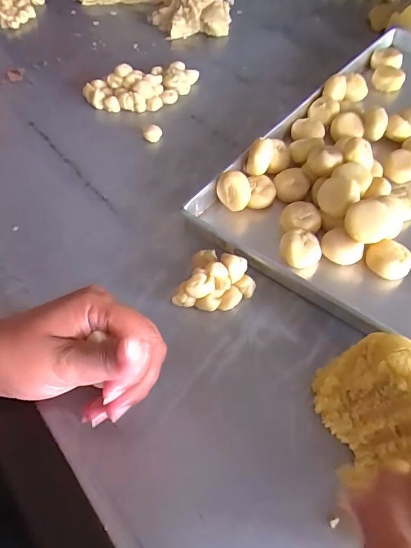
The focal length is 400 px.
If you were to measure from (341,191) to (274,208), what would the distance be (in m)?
0.08

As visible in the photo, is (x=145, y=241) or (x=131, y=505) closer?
(x=131, y=505)

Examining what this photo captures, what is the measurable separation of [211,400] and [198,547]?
0.09 m

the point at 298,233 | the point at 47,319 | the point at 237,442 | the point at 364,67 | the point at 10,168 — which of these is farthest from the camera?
the point at 364,67

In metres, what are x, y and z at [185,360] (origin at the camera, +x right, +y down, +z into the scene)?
(-0.017, 0.070, 0.323)

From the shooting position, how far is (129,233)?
413 millimetres

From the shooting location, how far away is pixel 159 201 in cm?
44.4

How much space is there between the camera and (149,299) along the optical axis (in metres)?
0.35

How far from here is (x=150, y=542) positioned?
0.24 metres

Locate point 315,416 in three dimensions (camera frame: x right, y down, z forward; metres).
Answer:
(0.082, 0.106, 0.298)

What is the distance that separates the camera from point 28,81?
59.1 centimetres

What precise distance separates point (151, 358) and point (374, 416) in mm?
156

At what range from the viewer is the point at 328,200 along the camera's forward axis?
394mm

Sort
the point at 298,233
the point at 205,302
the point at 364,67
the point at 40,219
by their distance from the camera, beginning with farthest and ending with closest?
the point at 364,67
the point at 40,219
the point at 298,233
the point at 205,302

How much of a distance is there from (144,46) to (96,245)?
1.487ft

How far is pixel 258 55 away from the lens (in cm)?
62.5

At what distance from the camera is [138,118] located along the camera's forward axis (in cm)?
55.1

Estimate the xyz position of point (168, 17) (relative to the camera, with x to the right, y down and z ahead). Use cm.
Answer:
(-6.8, -46.6, 72.6)

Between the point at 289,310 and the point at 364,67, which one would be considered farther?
the point at 364,67

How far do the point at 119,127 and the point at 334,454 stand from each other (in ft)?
1.56

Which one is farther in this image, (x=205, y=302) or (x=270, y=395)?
(x=205, y=302)

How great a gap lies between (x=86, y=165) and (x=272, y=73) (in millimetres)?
321

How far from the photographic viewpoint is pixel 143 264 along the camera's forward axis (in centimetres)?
38.5
